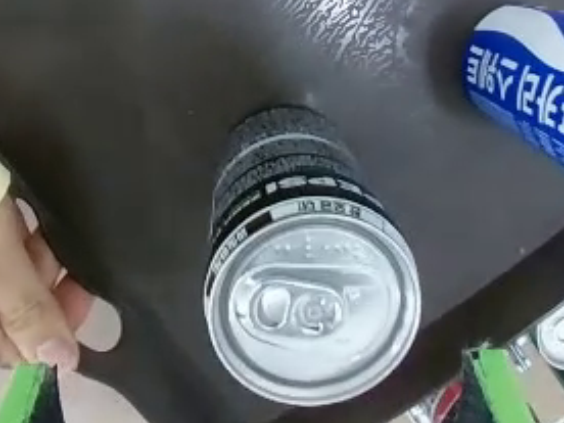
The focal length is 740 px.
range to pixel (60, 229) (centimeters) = 31.4
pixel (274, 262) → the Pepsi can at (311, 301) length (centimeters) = 1.4
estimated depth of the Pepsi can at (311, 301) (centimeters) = 19.1
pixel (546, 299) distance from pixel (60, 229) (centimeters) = 22.0
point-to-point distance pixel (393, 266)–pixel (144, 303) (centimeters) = 17.0
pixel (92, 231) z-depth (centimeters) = 31.6
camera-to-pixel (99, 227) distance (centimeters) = 31.6
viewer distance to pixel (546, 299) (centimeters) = 32.4
